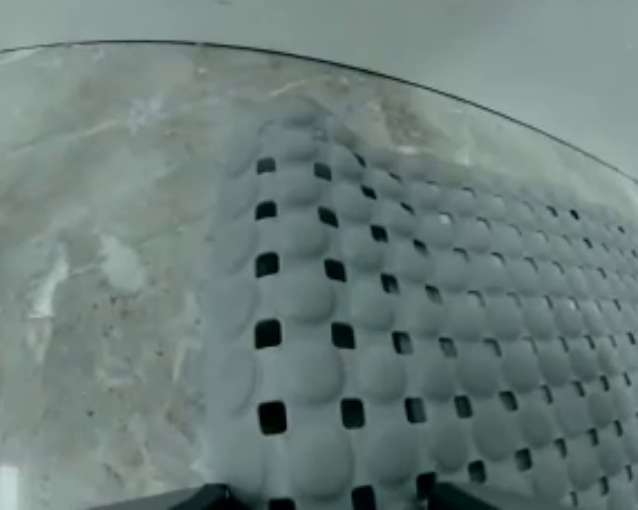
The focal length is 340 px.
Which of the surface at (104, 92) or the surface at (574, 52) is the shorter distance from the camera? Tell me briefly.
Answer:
The surface at (104, 92), it seems.
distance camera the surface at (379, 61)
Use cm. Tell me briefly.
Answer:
About 29.2 cm from the camera.
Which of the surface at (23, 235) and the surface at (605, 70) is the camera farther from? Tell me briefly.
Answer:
Probably the surface at (605, 70).
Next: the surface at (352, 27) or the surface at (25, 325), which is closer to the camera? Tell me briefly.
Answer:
The surface at (25, 325), by the look of it.
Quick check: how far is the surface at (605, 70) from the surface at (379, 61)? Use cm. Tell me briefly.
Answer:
24.2 cm or so.
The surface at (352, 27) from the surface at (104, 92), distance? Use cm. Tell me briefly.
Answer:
About 19.8 cm.
